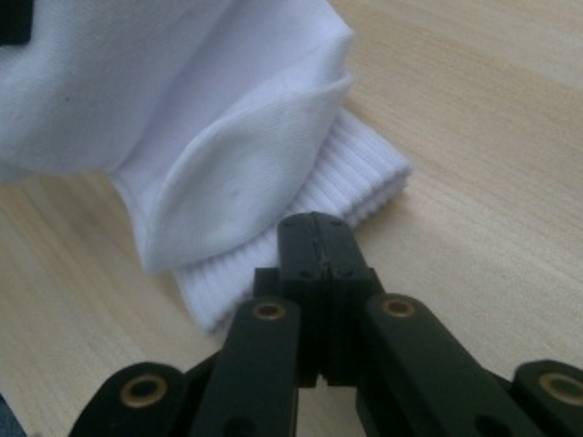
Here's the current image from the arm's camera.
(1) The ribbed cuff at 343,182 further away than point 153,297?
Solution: No
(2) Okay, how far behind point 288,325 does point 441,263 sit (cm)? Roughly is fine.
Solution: Approx. 5 centimetres
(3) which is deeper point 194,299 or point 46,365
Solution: Point 46,365
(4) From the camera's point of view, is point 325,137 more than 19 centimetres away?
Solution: No
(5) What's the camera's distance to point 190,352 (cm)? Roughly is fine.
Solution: Approx. 12 centimetres
